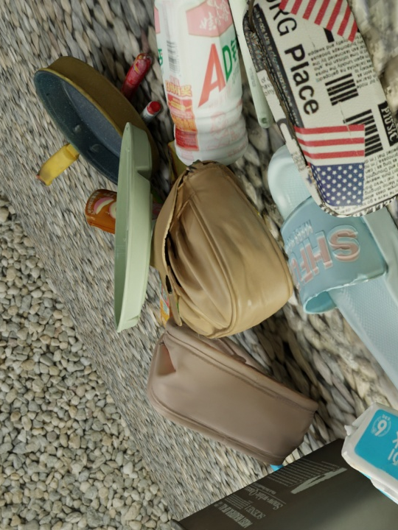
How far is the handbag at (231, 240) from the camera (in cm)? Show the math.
Opposite edges: (187, 168), (246, 330)
Real size ≈ 16.2 cm
Size in the image = √((246 − 187)² + (330 − 168)²) = 172 px
Focal length ≈ 680 px
Distance = focal length × real size / size in the image = 680 × 16.2 / 172 = 64.0 cm
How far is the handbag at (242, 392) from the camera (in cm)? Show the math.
Opposite edges: (152, 356), (309, 427)
Real size ≈ 21.3 cm
Size in the image = √((309 − 152)² + (427 − 356)²) = 172 px
Distance = focal length × real size / size in the image = 680 × 21.3 / 172 = 84.2 cm
